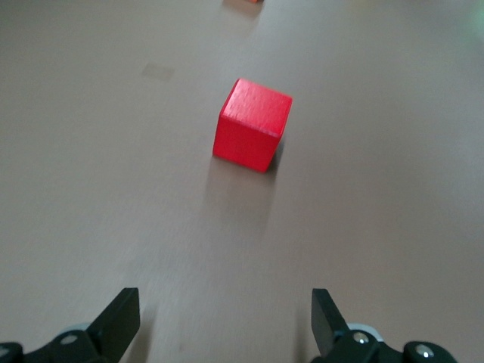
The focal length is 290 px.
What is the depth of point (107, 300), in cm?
17.6
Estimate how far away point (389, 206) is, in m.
0.262
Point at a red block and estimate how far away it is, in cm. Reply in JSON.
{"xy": [254, 113], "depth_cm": 22.5}
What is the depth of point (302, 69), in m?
0.356
